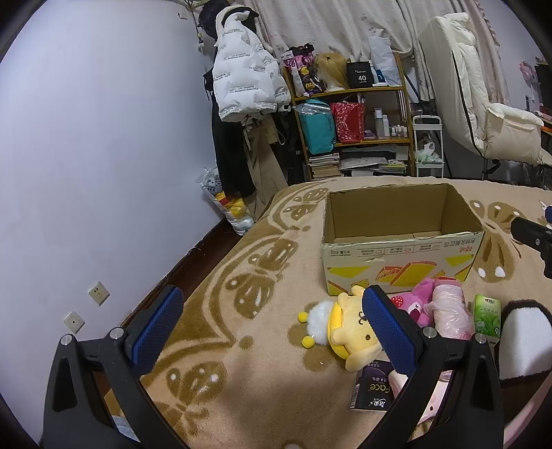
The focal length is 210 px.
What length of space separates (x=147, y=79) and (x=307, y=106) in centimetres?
95.9

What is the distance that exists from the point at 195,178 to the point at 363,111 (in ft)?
3.595

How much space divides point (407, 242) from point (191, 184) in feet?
4.027

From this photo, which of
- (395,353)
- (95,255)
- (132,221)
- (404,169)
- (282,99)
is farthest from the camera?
(404,169)

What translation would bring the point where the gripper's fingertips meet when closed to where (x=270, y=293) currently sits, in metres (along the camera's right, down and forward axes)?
(-0.005, 0.081, 0.223)

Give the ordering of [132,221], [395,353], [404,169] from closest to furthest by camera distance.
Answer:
[395,353]
[132,221]
[404,169]

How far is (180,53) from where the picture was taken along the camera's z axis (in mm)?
996

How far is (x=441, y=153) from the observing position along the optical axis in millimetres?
920

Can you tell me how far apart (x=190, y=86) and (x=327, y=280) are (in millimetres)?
1450

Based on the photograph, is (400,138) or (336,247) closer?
(336,247)

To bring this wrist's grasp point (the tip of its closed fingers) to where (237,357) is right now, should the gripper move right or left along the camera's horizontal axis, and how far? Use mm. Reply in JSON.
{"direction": "left", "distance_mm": 50}

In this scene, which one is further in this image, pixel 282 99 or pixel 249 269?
pixel 282 99

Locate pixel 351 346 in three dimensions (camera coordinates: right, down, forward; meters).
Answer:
(0.081, 0.126, 0.185)

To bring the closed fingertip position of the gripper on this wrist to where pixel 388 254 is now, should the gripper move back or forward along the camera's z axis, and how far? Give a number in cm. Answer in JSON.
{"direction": "forward", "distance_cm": 10.6}

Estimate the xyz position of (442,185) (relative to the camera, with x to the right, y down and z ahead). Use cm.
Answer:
(30.8, -7.2, 29.1)

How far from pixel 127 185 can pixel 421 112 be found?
1.617m

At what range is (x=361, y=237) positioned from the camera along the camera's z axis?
15.63 inches

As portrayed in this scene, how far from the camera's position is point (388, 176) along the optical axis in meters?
0.639

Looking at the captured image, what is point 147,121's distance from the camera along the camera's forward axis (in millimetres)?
912

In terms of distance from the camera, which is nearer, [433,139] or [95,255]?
[95,255]

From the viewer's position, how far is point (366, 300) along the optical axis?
9.9 centimetres

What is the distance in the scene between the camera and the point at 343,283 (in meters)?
0.289

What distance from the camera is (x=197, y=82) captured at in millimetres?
1167

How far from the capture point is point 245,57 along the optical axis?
31.73 inches

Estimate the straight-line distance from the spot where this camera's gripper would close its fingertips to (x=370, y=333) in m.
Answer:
0.145

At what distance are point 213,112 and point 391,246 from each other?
1.212 m

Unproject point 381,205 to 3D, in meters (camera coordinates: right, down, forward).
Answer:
(0.195, -0.036, 0.350)
